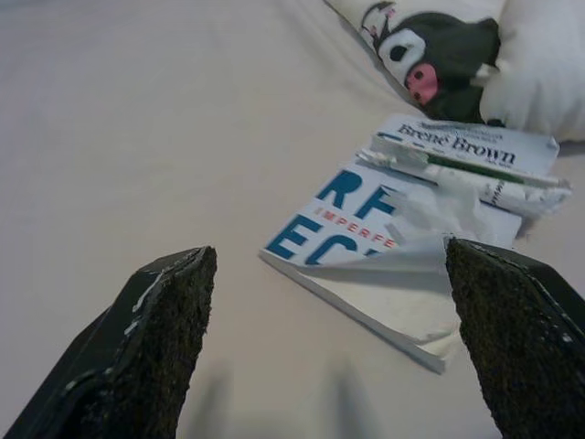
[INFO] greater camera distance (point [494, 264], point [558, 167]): point [558, 167]
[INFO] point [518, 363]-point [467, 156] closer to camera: point [518, 363]
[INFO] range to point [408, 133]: 33.5 cm
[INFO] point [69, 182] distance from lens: 34.8 cm
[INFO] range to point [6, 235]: 31.2 cm
